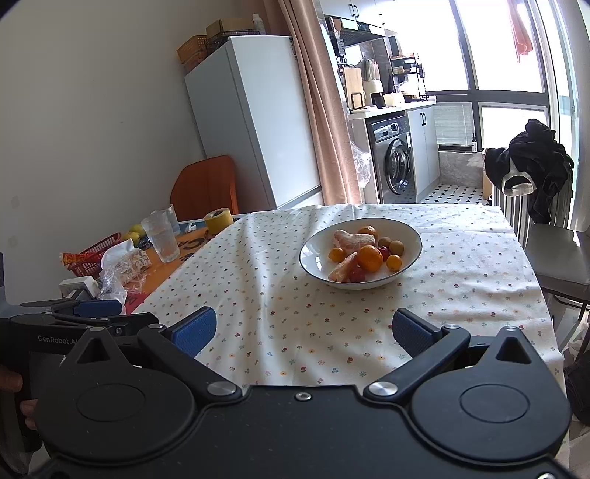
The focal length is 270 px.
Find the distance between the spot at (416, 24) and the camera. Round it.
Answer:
79 inches
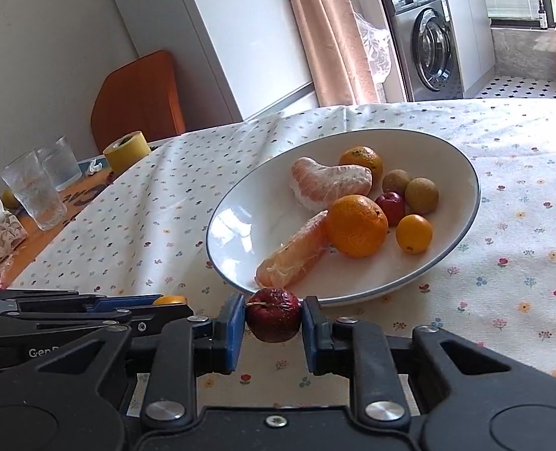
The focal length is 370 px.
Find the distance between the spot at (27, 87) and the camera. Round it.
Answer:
43 inches
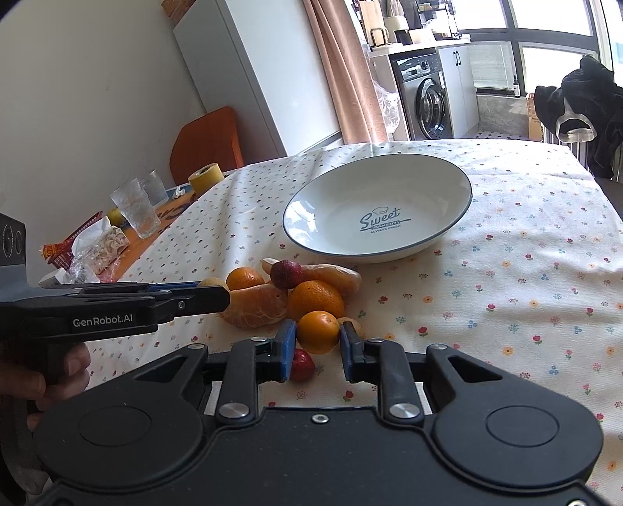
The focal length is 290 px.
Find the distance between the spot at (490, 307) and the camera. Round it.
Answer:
8 inches
